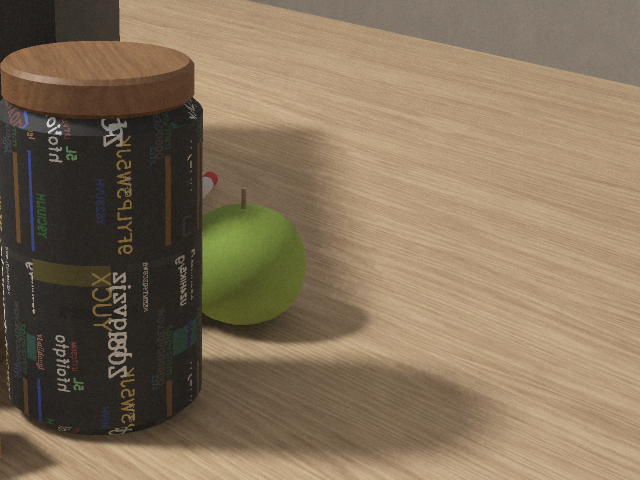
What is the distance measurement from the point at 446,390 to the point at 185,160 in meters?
0.162

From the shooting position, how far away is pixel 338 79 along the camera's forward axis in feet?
3.799

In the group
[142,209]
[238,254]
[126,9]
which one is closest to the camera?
[142,209]

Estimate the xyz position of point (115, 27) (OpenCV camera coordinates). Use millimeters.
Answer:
(-131, -136, 860)

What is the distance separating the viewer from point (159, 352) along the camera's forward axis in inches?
20.98

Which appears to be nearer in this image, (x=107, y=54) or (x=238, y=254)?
(x=107, y=54)

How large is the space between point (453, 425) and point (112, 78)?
20.1 centimetres

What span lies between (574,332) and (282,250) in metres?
0.151

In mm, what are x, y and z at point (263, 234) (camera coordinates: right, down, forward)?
(-26, -3, 625)

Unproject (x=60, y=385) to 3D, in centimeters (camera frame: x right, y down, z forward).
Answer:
(-10.2, 5.7, 52.9)

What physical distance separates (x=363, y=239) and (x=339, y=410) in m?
0.217

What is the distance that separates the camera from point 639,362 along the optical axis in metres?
0.625

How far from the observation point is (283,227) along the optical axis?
0.635 m

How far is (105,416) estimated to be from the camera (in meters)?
0.532

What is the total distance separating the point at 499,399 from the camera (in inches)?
22.98

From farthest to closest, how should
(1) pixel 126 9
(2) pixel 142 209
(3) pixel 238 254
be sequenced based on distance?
(1) pixel 126 9 → (3) pixel 238 254 → (2) pixel 142 209

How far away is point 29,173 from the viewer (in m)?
0.504

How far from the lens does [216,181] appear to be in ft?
2.800

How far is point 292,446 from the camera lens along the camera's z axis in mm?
538

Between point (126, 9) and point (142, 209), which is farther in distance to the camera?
point (126, 9)

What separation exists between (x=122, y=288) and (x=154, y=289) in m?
0.013

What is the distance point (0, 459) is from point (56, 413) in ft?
0.093
